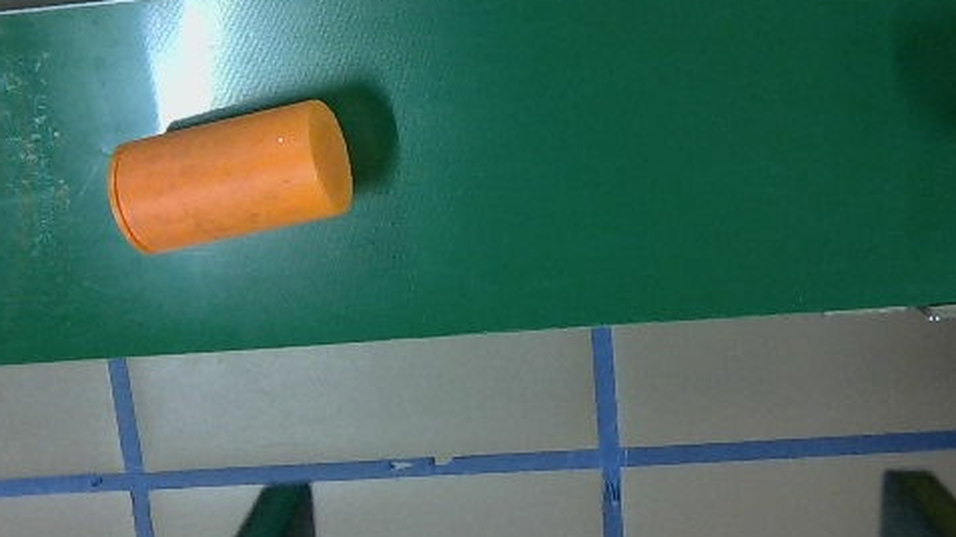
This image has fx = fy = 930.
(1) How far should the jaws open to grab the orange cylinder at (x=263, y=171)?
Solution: Best guess: 4.4 cm.
